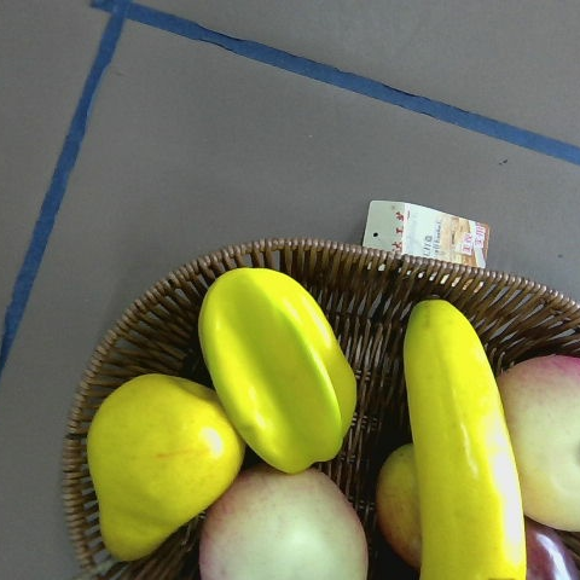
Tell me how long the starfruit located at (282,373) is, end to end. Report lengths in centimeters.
10.0 cm.
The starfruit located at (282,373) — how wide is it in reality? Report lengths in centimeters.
6.2 cm.
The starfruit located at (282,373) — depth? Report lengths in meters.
0.253 m.
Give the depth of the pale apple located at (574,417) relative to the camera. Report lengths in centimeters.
24.8 cm.
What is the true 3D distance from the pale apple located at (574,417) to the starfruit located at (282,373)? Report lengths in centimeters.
13.1 cm.
